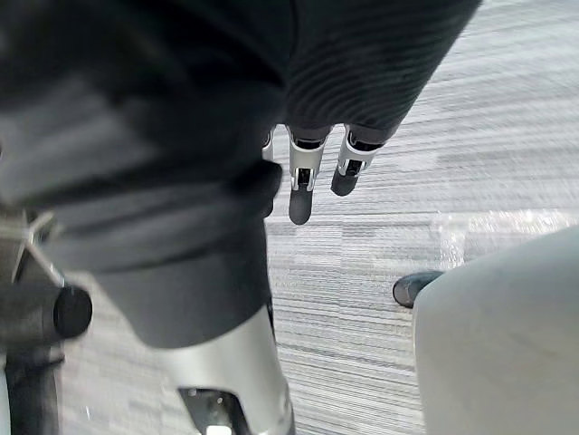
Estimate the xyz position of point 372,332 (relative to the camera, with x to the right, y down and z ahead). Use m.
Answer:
(0.169, 0.192, 0.510)

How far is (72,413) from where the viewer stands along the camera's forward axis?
83.8 centimetres

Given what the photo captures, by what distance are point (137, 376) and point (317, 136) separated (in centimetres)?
88.2

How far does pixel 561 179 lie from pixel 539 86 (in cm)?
16.3

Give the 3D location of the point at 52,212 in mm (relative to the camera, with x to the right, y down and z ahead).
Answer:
(-40, -3, 47)

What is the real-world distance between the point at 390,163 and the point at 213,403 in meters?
0.541

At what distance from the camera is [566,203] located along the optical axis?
16.19 inches

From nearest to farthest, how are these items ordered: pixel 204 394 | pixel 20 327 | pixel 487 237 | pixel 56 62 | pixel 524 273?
pixel 56 62, pixel 204 394, pixel 524 273, pixel 487 237, pixel 20 327

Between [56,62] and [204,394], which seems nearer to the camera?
[56,62]

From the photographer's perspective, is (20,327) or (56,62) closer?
(56,62)

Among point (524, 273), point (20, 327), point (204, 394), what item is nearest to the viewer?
point (204, 394)

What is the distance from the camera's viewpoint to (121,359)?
77.7cm

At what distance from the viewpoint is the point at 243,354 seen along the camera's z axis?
62mm

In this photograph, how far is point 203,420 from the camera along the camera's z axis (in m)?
0.063

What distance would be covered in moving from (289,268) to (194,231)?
0.546m

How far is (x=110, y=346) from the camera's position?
79.8 cm

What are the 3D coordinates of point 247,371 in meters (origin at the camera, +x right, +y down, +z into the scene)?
(-0.008, 0.033, 0.063)

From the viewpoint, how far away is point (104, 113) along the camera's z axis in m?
0.039

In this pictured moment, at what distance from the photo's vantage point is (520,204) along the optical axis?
1.431ft

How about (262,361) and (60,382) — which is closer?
(262,361)

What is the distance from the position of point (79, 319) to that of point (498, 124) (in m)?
1.147

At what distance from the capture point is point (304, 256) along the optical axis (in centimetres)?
57.7

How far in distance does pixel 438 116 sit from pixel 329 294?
0.393 meters
